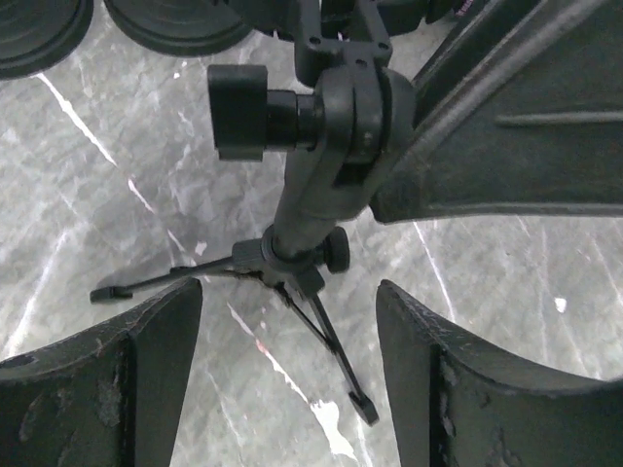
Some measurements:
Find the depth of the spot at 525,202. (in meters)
Around 0.106 m
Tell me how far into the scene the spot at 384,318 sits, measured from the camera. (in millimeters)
Around 131 mm
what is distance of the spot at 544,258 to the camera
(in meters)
Around 0.296 m
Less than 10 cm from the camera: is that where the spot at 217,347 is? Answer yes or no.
No
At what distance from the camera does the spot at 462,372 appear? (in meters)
Around 0.070 m
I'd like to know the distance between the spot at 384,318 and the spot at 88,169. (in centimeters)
Around 21.5 cm
